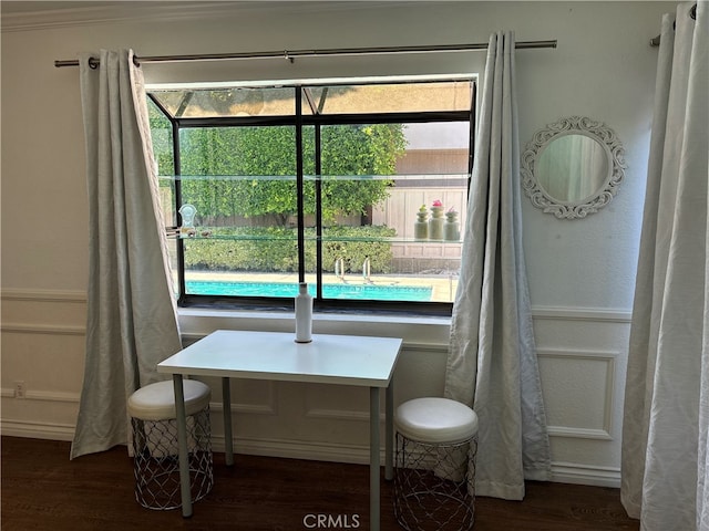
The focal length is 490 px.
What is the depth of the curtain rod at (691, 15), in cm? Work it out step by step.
Endpoints: (649, 46), (696, 6)
Actual size ≈ 24.8 cm
Size in pixels = √((696 - 649)² + (46 - 6)²) = 62 px
Distance from the camera = focal length · actual size / size in pixels = 490 · 24.8 / 62 = 196.0 cm
